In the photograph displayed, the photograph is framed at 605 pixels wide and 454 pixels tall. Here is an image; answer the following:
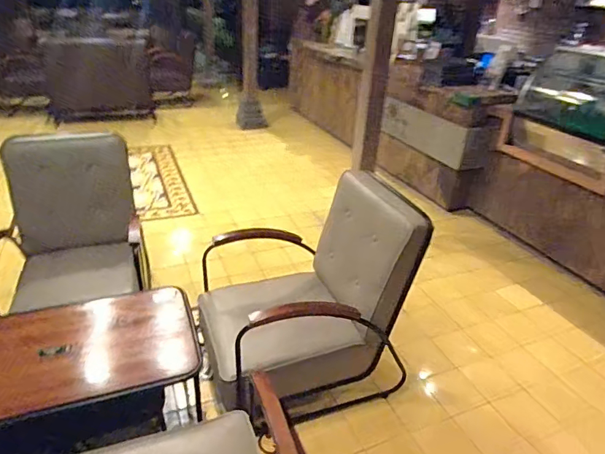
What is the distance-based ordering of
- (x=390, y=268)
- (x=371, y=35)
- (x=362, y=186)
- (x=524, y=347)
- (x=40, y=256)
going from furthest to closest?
1. (x=371, y=35)
2. (x=524, y=347)
3. (x=40, y=256)
4. (x=362, y=186)
5. (x=390, y=268)

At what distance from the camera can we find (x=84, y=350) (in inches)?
58.52

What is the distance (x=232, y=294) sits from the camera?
173.5 cm

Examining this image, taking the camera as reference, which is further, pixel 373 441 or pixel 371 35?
pixel 371 35

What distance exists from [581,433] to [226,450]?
1.396 m

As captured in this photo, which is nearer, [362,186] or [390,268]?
[390,268]

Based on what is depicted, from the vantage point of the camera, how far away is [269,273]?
254.8 centimetres

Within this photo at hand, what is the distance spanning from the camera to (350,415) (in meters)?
1.674

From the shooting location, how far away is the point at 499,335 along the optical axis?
2215mm

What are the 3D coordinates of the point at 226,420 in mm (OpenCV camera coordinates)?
(-228, 582, 1288)

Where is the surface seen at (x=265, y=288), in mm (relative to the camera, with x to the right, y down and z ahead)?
(-150, 251, 1760)

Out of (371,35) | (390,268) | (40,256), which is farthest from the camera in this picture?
(371,35)

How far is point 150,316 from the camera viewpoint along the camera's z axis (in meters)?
1.589

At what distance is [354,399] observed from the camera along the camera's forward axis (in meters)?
1.721

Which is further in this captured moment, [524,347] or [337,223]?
[524,347]

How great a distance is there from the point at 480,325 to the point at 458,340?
0.166 meters

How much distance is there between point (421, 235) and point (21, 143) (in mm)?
1713

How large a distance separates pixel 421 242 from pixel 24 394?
129.4cm

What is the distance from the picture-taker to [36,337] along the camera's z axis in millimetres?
1387

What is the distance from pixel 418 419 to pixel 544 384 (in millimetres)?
668

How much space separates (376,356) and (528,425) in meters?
0.749

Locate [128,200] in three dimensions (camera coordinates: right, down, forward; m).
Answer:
(-0.891, -0.137, 2.193)

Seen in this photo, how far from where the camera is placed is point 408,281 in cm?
151.7
